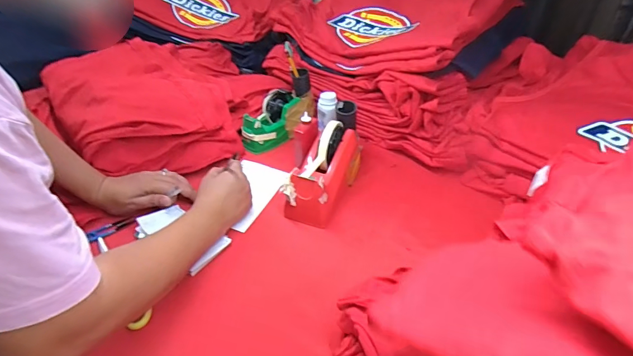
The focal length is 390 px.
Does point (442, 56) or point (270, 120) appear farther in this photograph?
point (270, 120)

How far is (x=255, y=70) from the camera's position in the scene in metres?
1.05

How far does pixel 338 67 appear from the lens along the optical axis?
0.88 meters

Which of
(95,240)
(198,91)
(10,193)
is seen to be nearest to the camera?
(10,193)

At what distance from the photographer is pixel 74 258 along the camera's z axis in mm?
372

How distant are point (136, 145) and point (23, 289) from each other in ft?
1.39

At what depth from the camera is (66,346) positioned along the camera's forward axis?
0.37 meters

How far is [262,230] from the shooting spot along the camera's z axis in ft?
2.13

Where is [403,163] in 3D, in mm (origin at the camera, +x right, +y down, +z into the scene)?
(174, -29, 787)

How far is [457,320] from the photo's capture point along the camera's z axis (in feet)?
0.73

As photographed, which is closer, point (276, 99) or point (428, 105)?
point (428, 105)

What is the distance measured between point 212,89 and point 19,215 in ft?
1.77

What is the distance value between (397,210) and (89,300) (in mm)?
467

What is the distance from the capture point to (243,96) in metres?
0.86

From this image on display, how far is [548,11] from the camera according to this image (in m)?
1.20

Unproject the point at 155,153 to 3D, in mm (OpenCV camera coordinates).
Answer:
(-292, -44, 714)

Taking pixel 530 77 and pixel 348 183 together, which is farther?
pixel 530 77

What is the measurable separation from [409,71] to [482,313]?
56.8 centimetres

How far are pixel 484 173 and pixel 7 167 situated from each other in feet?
2.21

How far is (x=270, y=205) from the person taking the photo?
69.9cm

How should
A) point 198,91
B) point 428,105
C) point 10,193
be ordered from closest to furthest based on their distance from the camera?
point 10,193 < point 428,105 < point 198,91

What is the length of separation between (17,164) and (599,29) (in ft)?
4.73

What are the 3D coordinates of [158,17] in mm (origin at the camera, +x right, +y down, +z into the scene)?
(-469, -480, 1173)
